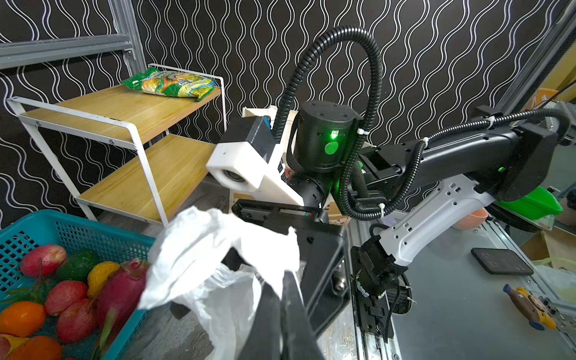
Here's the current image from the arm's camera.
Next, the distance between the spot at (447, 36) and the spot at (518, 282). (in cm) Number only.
66.0
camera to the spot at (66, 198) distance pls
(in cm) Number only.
51.3
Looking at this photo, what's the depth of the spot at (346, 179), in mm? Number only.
214
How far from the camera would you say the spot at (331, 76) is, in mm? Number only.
537
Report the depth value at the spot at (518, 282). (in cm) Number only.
57.1
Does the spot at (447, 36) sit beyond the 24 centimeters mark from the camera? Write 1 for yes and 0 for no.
1
